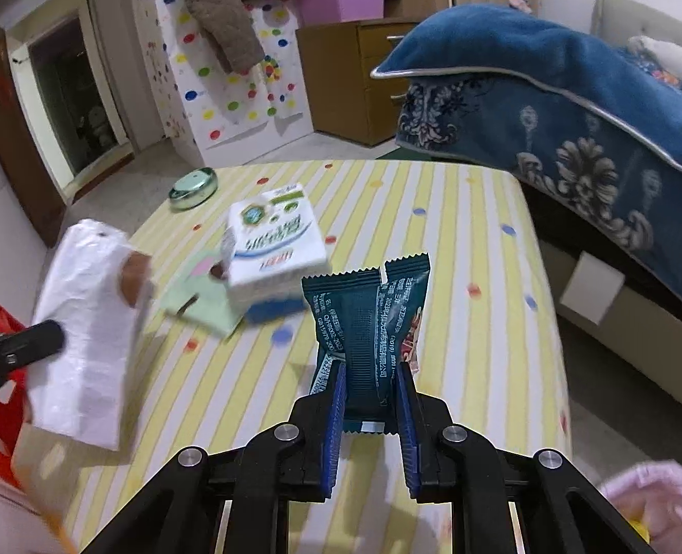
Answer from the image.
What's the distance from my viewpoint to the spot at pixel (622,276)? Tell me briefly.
From where the picture was taken, the spot at pixel (622,276) is about 32.9 cm away.
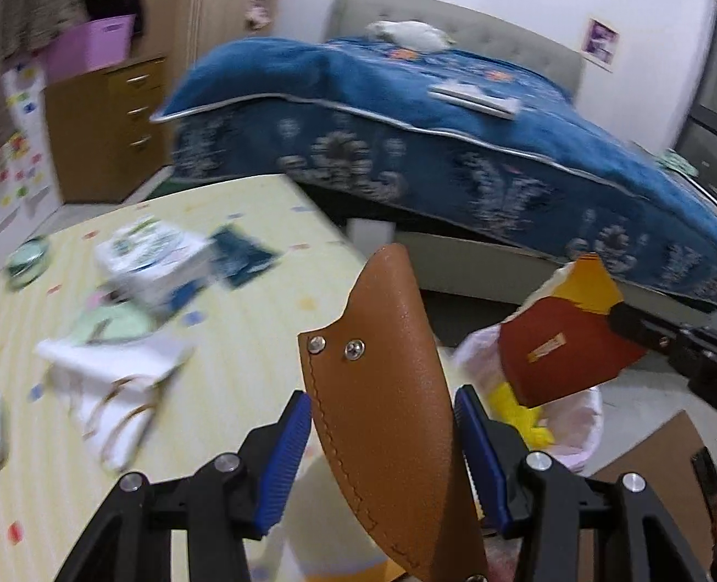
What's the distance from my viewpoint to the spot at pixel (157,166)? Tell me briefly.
From where the picture was taken, the spot at pixel (157,166) is about 132.8 cm away.
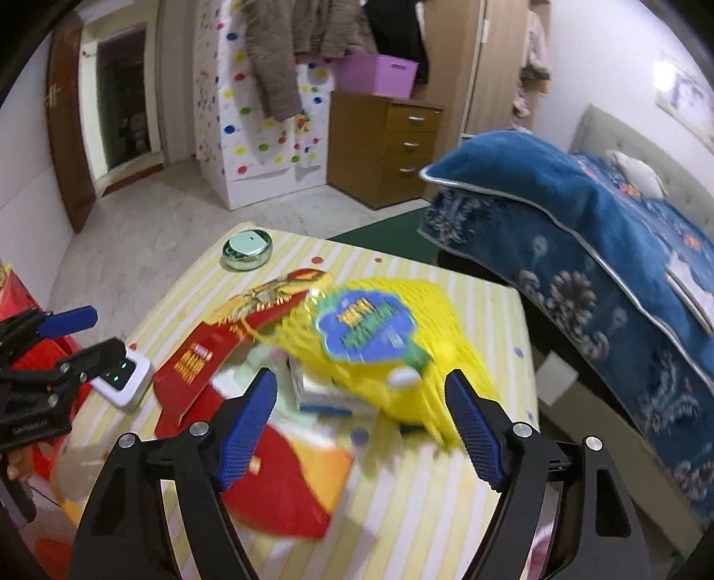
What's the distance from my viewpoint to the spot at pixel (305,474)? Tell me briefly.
From where the picture was taken, the spot at pixel (305,474) is about 14.2 cm away.
